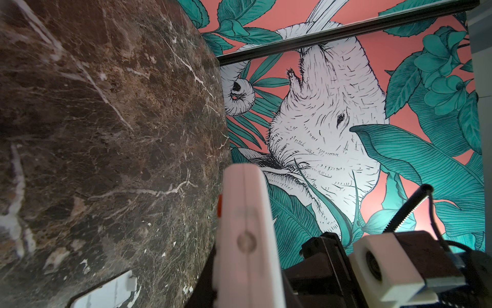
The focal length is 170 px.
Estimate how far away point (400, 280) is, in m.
0.106
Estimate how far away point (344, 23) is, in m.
0.658
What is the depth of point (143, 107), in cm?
24.3
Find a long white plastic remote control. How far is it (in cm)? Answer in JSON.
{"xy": [246, 278], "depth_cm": 5.4}
